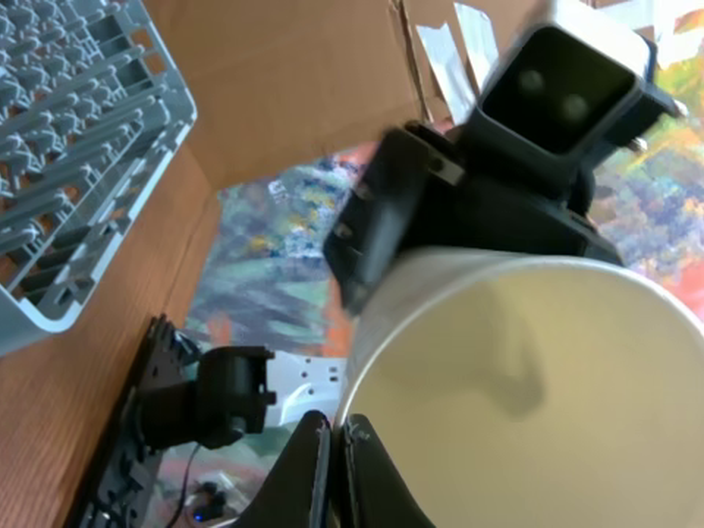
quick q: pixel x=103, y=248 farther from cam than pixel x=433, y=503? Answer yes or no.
yes

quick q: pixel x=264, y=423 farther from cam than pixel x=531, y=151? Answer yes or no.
yes

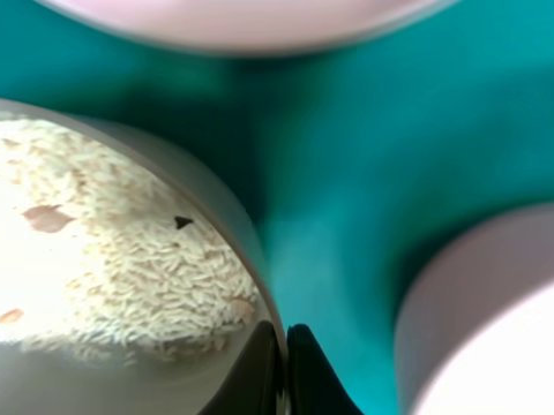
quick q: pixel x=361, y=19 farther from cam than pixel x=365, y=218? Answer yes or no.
no

